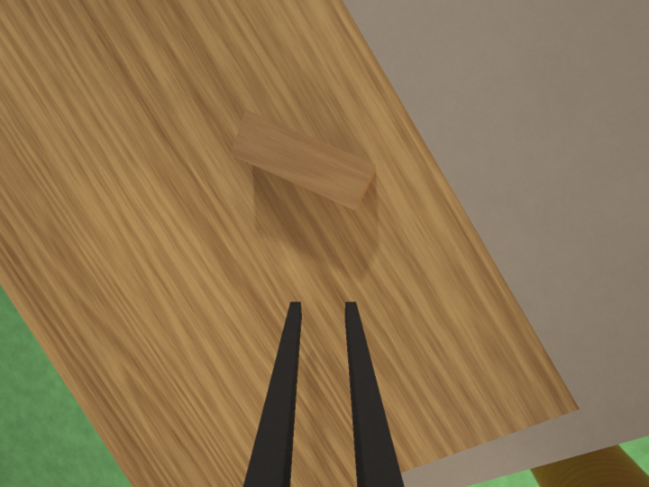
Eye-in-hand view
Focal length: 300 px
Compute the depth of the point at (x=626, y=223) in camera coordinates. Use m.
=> The point at (x=626, y=223) sits about 0.138 m away.
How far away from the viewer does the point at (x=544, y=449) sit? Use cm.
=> About 16.1 cm.
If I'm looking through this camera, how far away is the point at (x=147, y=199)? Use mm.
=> Its depth is about 181 mm.
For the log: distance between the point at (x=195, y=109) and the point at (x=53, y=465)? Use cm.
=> That's roughly 216.1 cm.
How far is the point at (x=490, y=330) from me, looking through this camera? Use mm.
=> The depth is 156 mm.
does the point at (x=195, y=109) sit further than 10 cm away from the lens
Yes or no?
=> yes
